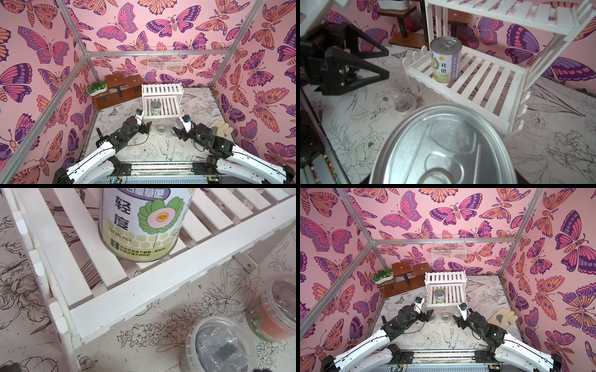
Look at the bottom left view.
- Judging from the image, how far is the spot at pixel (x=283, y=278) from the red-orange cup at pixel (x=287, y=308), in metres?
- Roughly 0.037 metres.
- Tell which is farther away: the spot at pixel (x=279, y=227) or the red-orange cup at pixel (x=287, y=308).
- The red-orange cup at pixel (x=287, y=308).
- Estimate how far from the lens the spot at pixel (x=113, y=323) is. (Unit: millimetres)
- Roughly 172 millimetres.
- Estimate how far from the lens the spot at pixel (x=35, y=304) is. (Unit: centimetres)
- Roughly 30.6 centimetres.
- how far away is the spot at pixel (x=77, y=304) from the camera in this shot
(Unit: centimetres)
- Roughly 17.8 centimetres.
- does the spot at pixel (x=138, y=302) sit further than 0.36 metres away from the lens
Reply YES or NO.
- NO.
